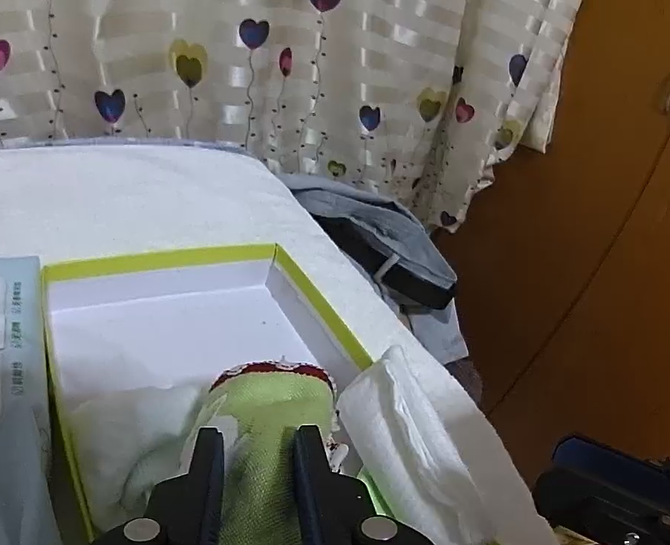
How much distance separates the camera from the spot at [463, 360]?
30.1 inches

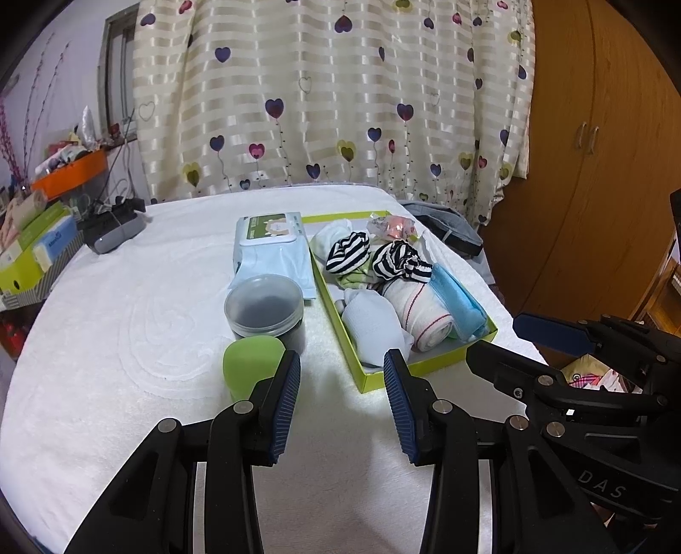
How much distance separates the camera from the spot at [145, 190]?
21.2 inches

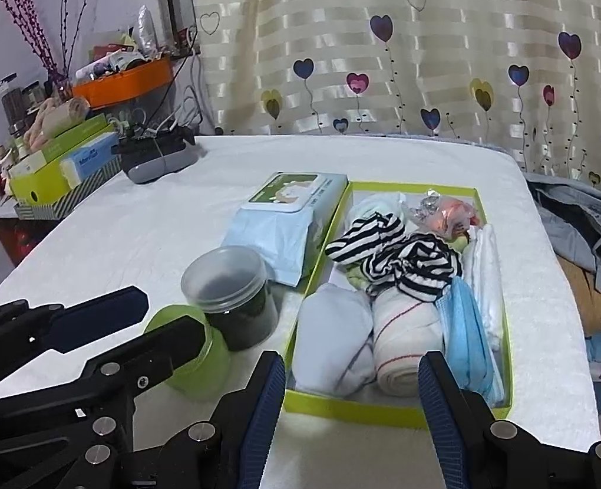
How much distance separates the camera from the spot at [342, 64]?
28.8 inches

